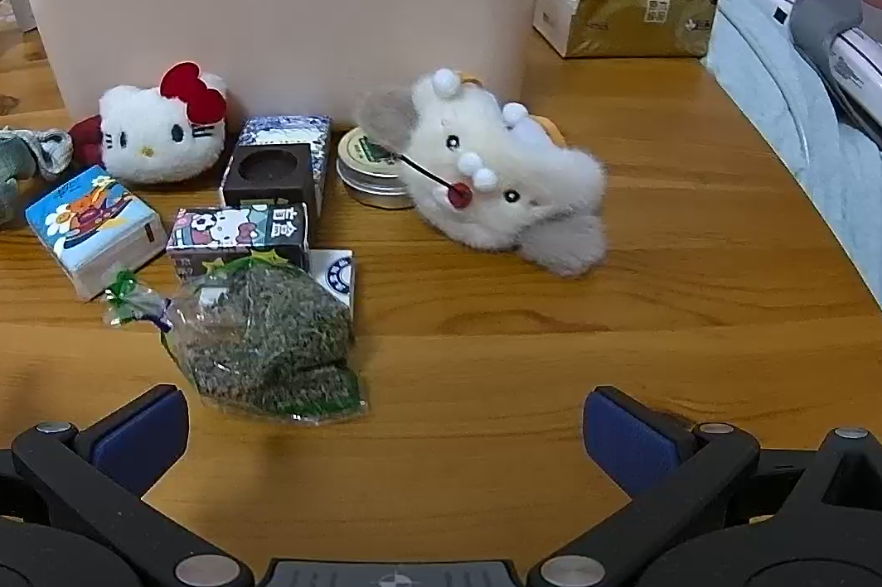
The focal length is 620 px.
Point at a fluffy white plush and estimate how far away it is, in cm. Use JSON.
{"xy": [500, 172], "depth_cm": 24.1}
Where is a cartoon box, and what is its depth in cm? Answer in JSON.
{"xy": [239, 234], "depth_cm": 21.9}
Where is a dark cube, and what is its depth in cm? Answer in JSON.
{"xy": [272, 172], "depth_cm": 24.7}
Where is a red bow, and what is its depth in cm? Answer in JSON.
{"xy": [208, 104], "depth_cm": 27.9}
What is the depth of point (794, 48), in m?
0.48
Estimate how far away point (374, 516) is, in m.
0.18
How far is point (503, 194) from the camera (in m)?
0.25
